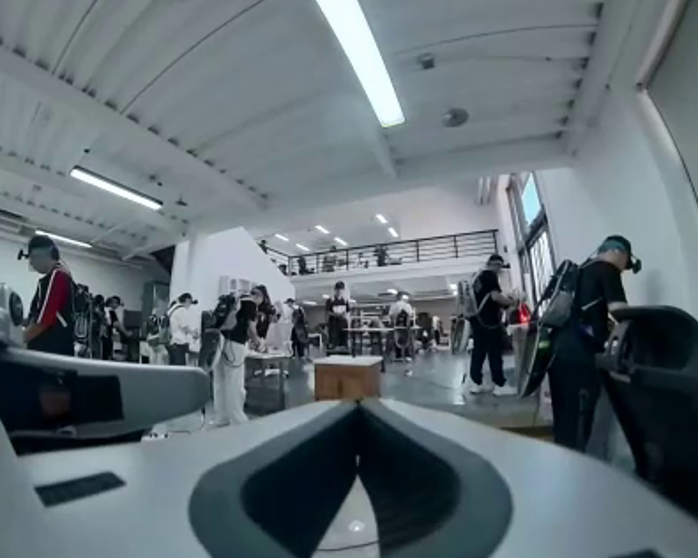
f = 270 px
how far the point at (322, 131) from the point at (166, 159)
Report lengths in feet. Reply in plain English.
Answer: 5.5 feet or so.
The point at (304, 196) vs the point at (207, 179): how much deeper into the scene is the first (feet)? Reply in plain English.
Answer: Around 1.8 feet, I think.
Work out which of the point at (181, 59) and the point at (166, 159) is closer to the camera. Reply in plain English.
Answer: I'd say the point at (181, 59).
